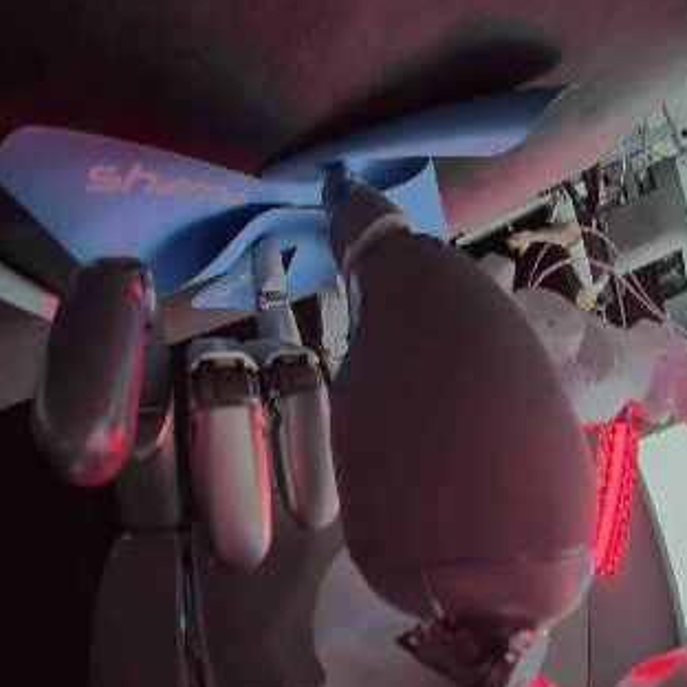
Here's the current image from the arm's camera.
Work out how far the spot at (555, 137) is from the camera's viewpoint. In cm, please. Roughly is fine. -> Approximately 20 cm.
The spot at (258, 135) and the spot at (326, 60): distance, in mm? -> Best guess: 28 mm.
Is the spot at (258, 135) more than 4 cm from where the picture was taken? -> yes
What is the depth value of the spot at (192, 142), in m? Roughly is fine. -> I'd say 0.07 m.
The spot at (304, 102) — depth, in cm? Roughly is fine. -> Depth: 7 cm.
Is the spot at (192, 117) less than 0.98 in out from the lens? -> no
